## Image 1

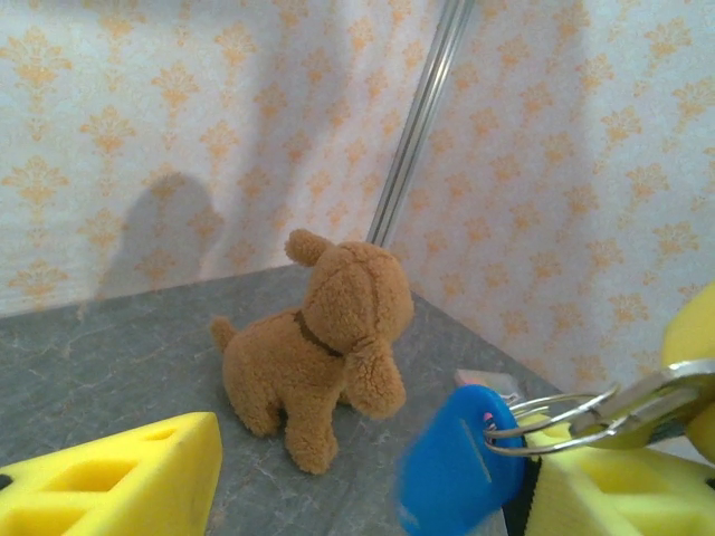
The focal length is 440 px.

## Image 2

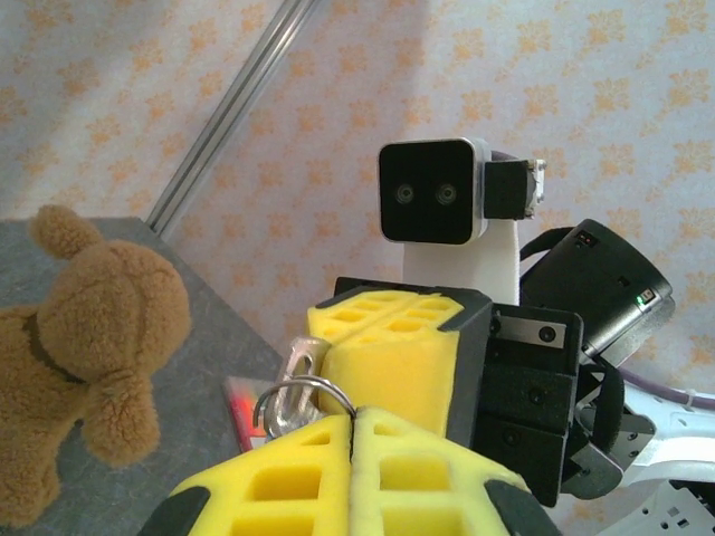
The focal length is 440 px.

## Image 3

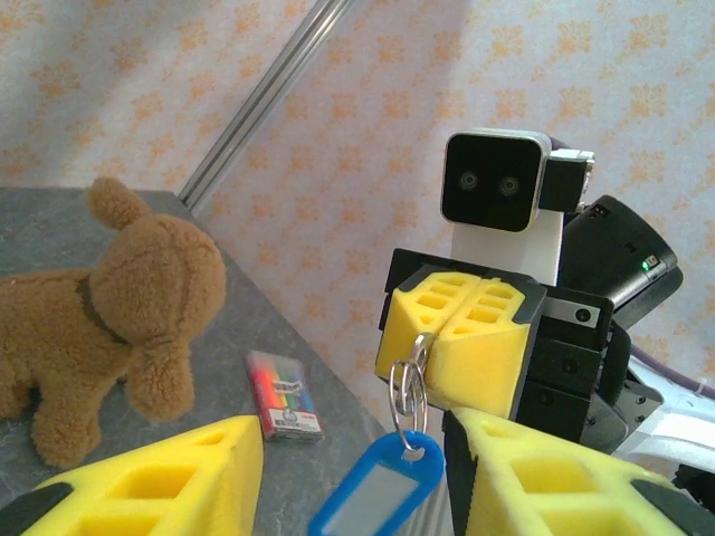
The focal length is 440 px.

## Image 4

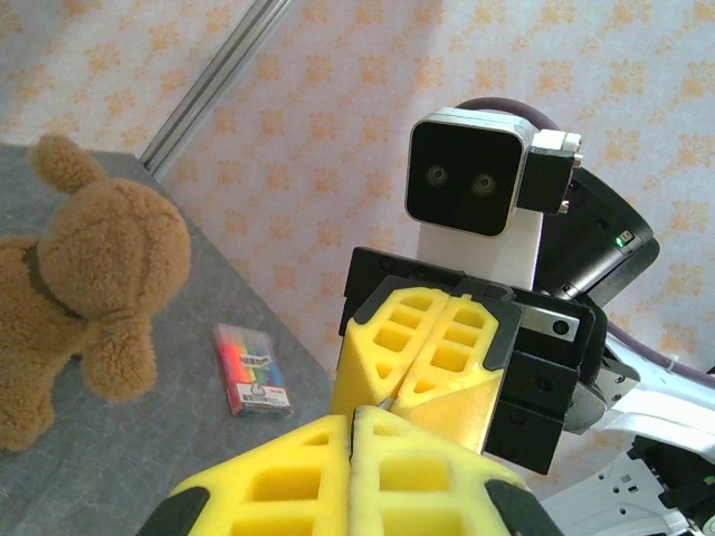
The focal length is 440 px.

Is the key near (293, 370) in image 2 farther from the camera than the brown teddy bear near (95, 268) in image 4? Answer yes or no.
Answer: no
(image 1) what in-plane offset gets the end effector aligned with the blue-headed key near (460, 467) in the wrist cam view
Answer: 21 mm right, 3 mm down
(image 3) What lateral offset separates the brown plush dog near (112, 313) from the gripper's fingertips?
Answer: 199 mm left
